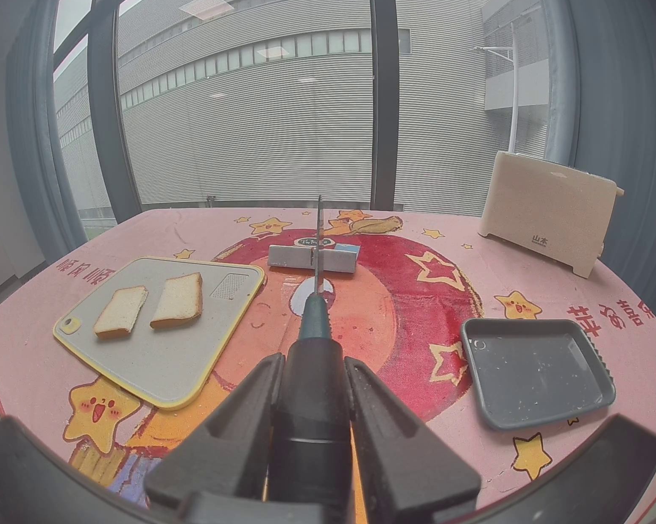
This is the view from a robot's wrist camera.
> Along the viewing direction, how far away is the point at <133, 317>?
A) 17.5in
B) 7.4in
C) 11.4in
B
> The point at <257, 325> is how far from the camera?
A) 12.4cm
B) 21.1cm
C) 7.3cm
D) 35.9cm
B
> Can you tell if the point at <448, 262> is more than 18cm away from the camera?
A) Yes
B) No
A
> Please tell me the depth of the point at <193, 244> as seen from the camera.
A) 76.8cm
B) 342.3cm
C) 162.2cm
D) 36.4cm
D
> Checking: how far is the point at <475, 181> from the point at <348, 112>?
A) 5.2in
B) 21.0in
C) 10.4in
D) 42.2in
B
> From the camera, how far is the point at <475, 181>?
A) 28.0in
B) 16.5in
A
